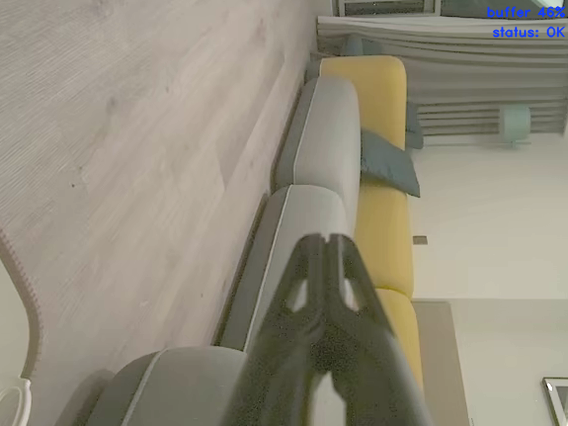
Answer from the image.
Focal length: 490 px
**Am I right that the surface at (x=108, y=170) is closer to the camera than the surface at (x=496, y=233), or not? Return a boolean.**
true

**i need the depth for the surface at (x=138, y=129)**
Maybe 3.4 feet.

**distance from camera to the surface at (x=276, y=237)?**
About 5.8 feet from the camera.

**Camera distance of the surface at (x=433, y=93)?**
It's about 13.7 feet away.

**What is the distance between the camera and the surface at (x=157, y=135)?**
The camera is 3.7 feet from the surface at (x=157, y=135).

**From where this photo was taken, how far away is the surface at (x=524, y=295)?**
About 9.1 feet from the camera.

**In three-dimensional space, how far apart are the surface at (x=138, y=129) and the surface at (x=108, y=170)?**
My estimate is 0.5 feet.

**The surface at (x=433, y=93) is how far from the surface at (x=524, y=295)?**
It's about 6.9 feet.

